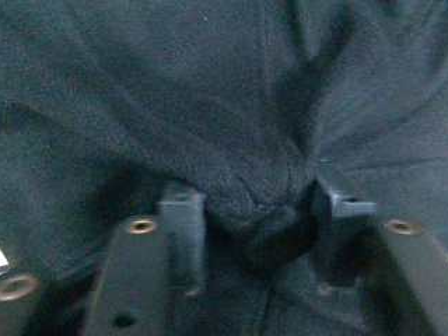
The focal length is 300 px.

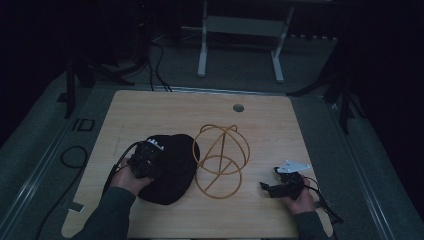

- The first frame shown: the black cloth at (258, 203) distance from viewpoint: 93 mm
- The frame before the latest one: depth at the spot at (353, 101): 120 mm
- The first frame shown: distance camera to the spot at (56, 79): 94 mm
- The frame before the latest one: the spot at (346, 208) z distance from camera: 77 mm
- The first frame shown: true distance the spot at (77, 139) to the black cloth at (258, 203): 62 mm
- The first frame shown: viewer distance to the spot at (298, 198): 93 mm
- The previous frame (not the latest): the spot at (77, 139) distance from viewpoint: 100 mm
